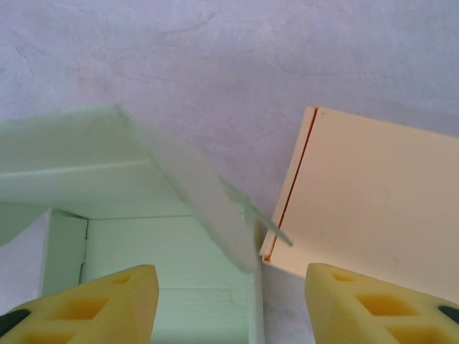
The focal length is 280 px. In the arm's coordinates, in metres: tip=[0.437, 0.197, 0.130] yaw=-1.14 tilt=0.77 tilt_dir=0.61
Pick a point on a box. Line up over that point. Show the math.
Box: at (368, 203)
Where the gripper would land: (258, 268)
Offset right in the image ≈ 0.068 m
Offset up in the image ≈ 0.036 m
Image right, in the arm's axes = (cos(yaw), sin(yaw)) = (cos(-1.14), sin(-1.14)) = (0.418, -0.909)
Image up, in the arm's axes = (-sin(yaw), cos(yaw)) = (0.909, 0.418)
Move = offset right × image right + offset up × image up = 0.068 × (0.418, -0.909) + 0.036 × (0.909, 0.418) = (0.061, -0.047) m
Target = tip + move = (0.437, 0.197) + (0.061, -0.047) = (0.498, 0.150) m
Distance to move = √(0.061² + (-0.047)²) = 0.077 m
Lined up already (within 0.02 m)? 0.077 ≥ 0.02, so no
